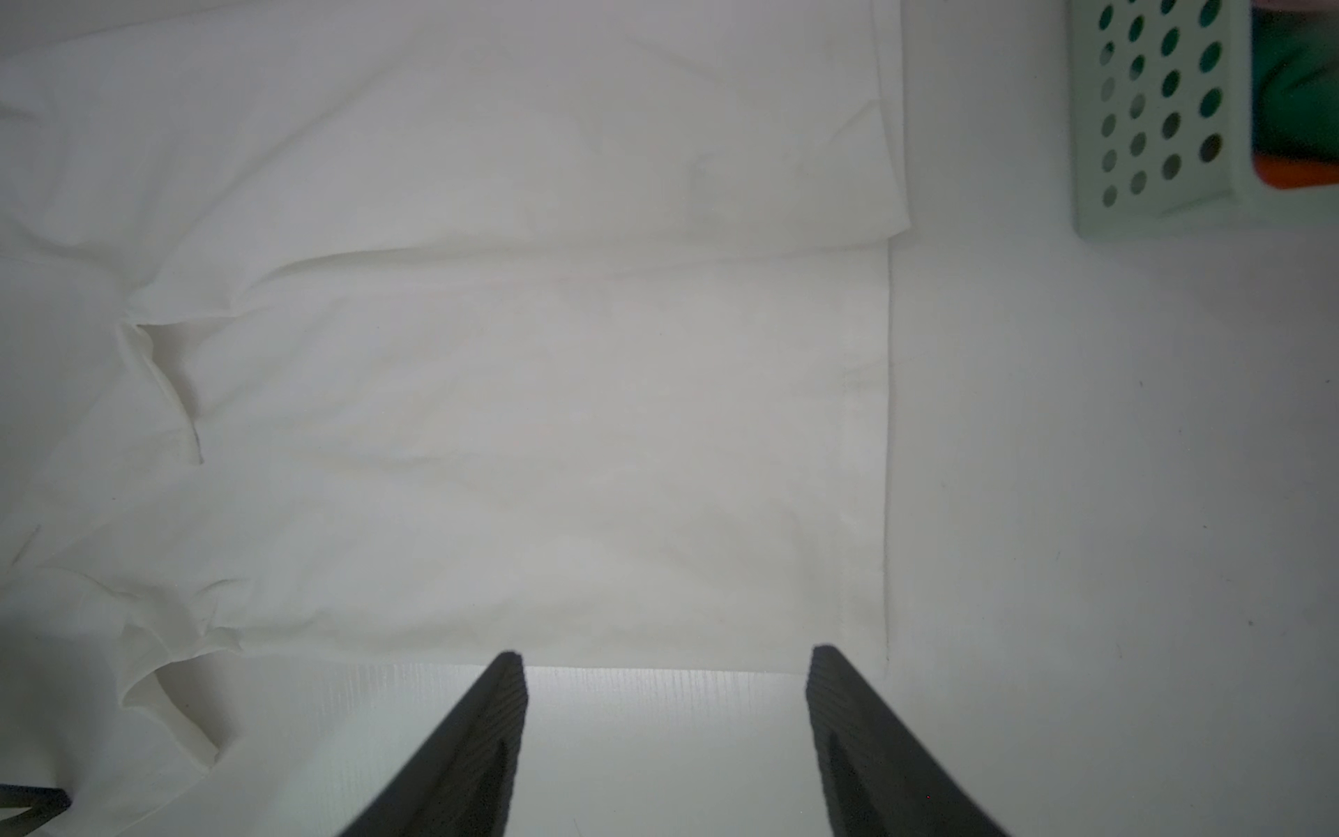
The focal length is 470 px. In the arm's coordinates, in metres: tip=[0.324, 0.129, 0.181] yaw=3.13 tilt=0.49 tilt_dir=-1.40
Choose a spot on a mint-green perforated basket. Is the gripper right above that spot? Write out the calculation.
Mint-green perforated basket: at (1151, 144)
Where the gripper would land: (694, 513)
Gap right in the image ≈ 0.187 m
Gap up in the image ≈ 0.155 m
Image right, in the arm's axes = (cos(yaw), sin(yaw)) = (cos(3.13), sin(3.13)) = (-1.000, 0.012)
Image up, in the arm's axes = (-sin(yaw), cos(yaw)) = (-0.012, -1.000)
Move = gap right · image right + gap up · image up = 0.187 · (-1.000, 0.012) + 0.155 · (-0.012, -1.000) = (-0.189, -0.153) m
New position = tip + move = (0.324, 0.129) + (-0.189, -0.153) = (0.135, -0.024) m
Distance to move = √((-0.189)² + (-0.153)²) = 0.243 m
Lined up (within 0.02 m)? 0.243 ≥ 0.02, so no
